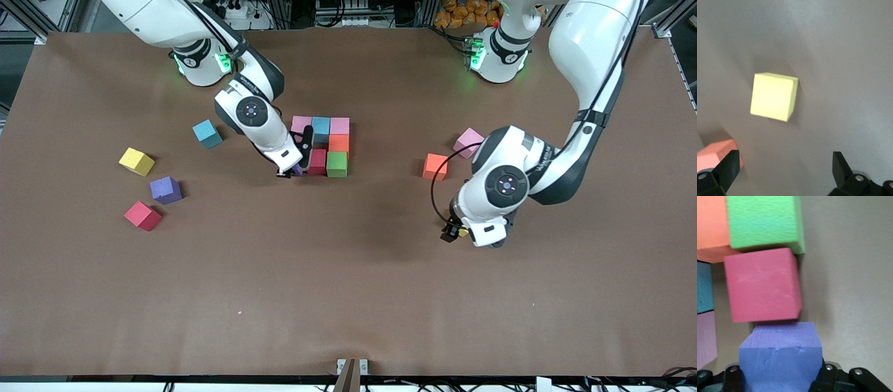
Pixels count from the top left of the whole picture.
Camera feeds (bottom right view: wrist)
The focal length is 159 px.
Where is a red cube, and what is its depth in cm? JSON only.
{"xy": [762, 283], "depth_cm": 13.3}
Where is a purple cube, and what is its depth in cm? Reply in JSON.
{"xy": [781, 359], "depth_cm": 10.6}
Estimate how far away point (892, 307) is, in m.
0.18
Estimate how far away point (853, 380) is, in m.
0.10
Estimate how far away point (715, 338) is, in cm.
20.9
